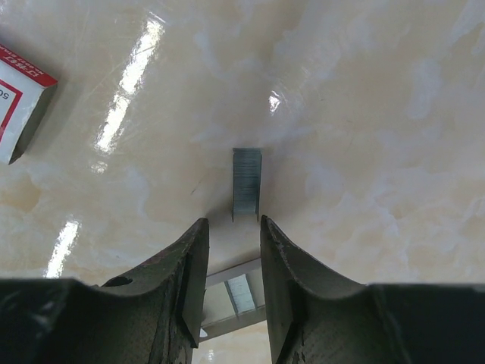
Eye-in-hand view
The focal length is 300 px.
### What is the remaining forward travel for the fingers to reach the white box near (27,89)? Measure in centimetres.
1.2

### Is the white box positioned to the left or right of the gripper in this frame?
left

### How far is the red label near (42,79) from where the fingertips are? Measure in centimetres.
10.0

